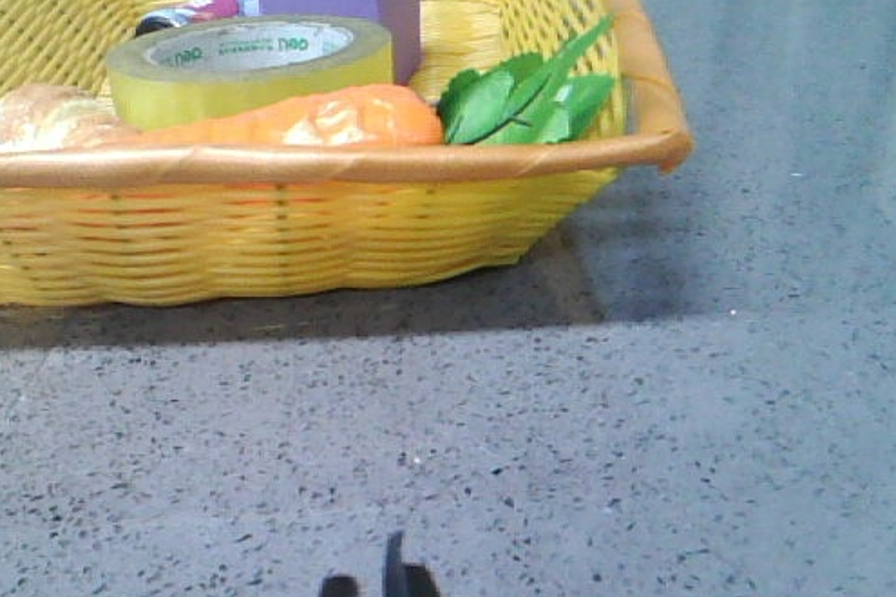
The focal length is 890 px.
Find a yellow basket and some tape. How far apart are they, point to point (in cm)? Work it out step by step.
Yellow basket: at (189, 223), depth ≈ 25.5 cm
Tape: at (196, 73), depth ≈ 31.4 cm
Gap in the image plane ≈ 6.4 cm
Depth gap = 31.4 - 25.5 = 5.9 cm
Distance = √(gap in the image plane² + depth gap²) = √(6.4² + 5.9²) = 8.7 cm
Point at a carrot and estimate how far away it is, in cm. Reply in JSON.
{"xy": [377, 114], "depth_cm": 25.2}
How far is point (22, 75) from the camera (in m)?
0.434
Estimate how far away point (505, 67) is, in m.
0.272
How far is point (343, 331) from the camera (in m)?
0.277
